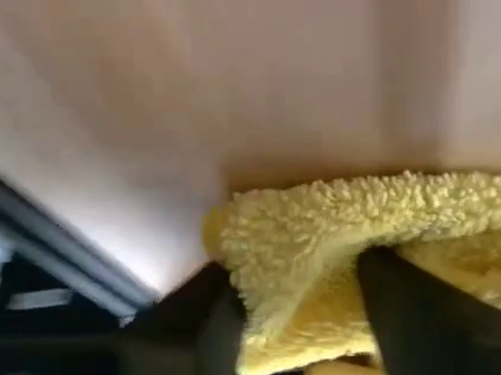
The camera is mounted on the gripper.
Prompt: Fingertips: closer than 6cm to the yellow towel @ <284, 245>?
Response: yes

